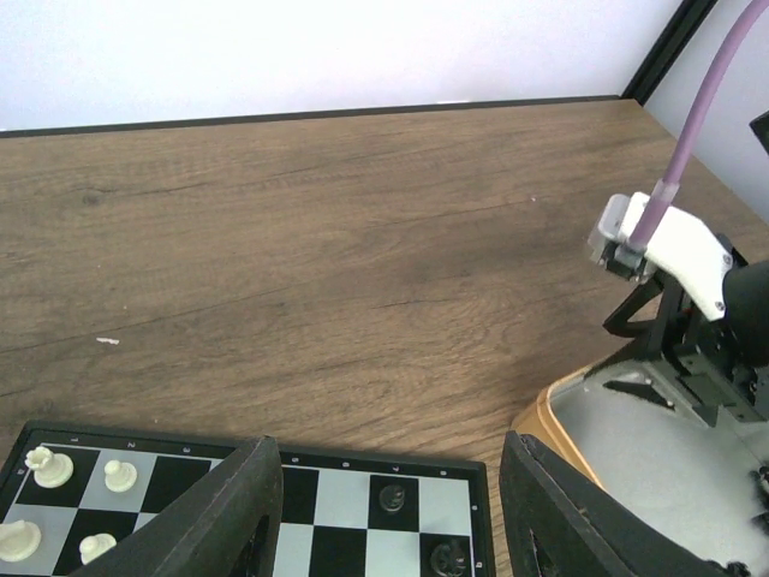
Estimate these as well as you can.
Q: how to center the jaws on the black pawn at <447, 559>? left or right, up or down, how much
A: right: 3cm; down: 19cm
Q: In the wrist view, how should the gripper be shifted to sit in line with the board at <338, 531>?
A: left: 3cm; down: 17cm
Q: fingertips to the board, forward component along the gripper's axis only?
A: 12cm
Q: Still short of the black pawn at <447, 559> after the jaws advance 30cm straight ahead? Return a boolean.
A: false
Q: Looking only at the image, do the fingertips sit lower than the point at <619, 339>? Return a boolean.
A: true
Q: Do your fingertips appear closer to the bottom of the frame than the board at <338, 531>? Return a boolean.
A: false
